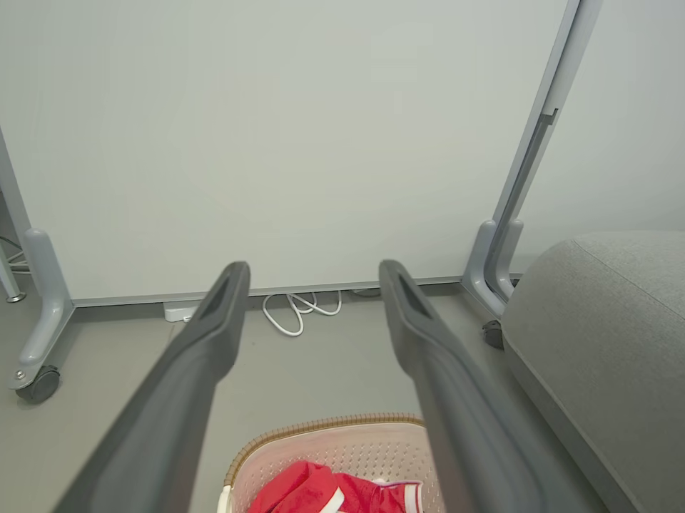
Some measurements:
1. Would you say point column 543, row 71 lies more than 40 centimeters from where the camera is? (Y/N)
Y
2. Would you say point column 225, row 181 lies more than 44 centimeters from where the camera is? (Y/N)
Y
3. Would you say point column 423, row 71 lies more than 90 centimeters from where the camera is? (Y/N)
N
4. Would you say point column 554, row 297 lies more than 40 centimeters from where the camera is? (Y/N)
Y
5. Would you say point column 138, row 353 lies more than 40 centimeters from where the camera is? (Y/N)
Y
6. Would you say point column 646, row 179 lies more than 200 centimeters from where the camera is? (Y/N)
N
